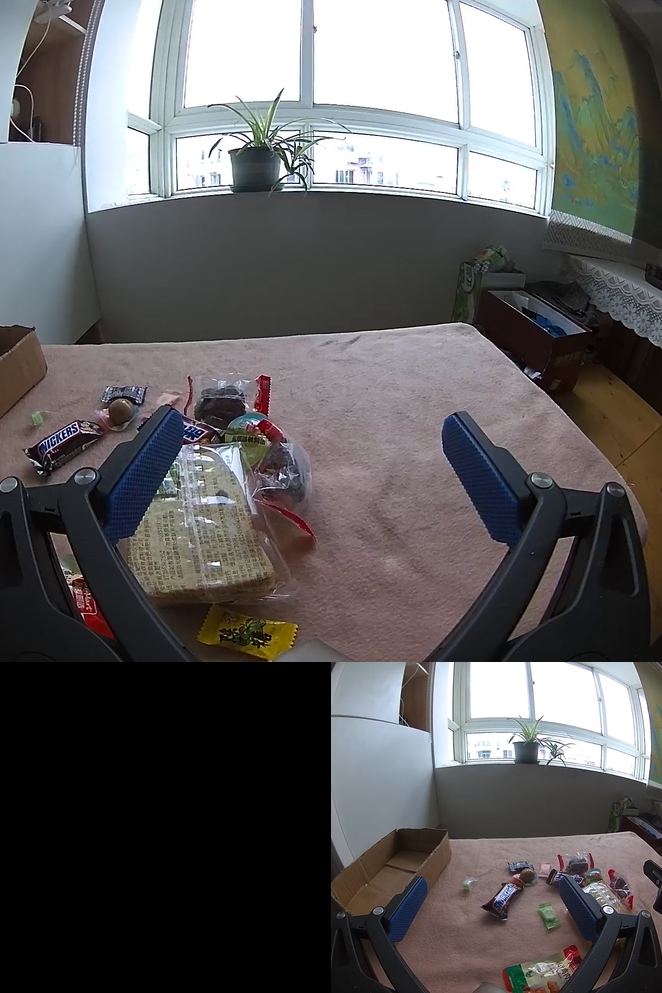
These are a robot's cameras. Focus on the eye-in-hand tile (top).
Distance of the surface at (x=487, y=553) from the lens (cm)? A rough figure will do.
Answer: 15 centimeters
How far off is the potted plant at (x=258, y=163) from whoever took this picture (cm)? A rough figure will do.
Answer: 69 centimeters
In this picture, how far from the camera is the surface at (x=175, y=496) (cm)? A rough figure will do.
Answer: 15 centimeters
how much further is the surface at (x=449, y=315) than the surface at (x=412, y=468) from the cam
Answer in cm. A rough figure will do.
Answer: 76 centimeters
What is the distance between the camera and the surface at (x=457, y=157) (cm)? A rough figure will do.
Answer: 149 centimeters
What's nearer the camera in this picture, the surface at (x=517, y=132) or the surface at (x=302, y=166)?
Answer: the surface at (x=302, y=166)
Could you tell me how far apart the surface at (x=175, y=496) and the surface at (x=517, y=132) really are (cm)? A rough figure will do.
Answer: 227 centimeters
